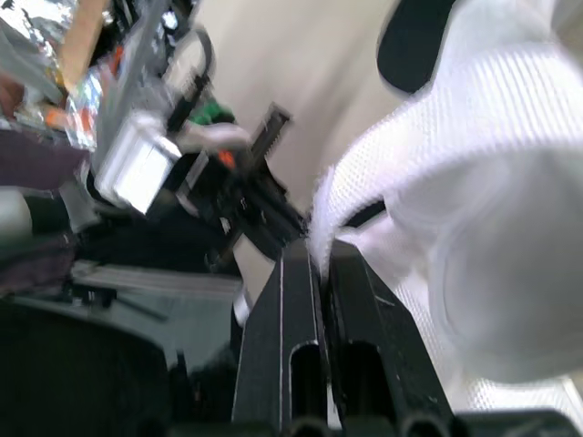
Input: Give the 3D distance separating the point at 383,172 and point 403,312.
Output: 1.0 in
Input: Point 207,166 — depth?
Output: 8.1 in
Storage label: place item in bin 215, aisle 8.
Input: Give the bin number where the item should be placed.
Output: Bin 215
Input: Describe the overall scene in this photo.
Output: A dark gripper points into the view toward a white textured strap attached to a white item on a pale surface. To the left there is blurry black equipment with cables and a bright white rectangular patch. Assorted clutter, including shiny clear wrapping, is visible in the upper left.
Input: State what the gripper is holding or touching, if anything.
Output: The gripper's tips are at a white textured strap, and appear to be gripping it.
